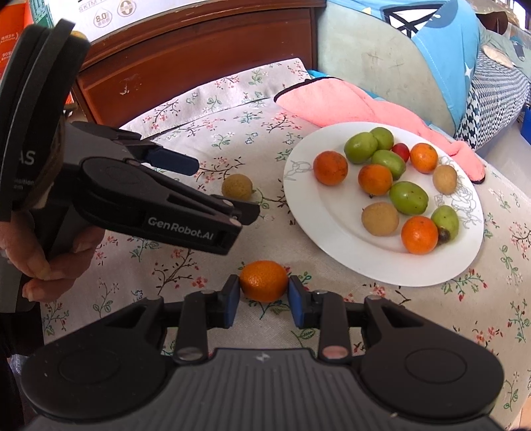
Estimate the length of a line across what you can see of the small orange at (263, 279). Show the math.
True size: about 2.4 cm
Edge pixels: (263, 260), (263, 302)
Size in pixels = 302 - 260 = 42 px
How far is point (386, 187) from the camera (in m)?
0.188
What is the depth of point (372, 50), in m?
0.321
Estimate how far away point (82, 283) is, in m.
0.190
